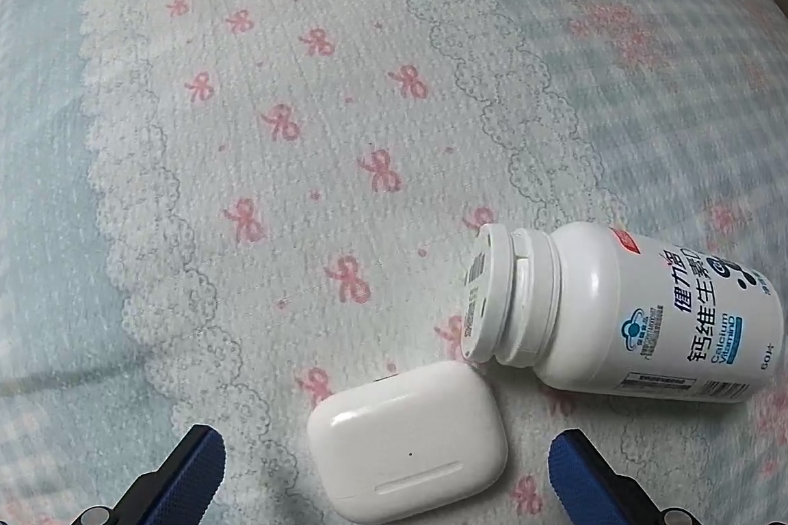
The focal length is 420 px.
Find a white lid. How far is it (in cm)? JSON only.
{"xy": [489, 281], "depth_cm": 9.7}
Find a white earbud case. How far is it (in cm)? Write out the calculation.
Location: (413, 441)
Edges: (318, 472), (499, 413)
Apparent size = √((499 − 318)² + (472 − 413)²) = 190 px
Real size ≈ 5.6 cm
Depth = focal length × real size / apparent size = 420 × 5.6 / 190 = 12.4 cm
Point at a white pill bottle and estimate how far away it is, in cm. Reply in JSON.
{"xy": [602, 309], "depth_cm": 9.1}
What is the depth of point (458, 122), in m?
0.14
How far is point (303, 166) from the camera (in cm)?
13.4
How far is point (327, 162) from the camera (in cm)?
13.4
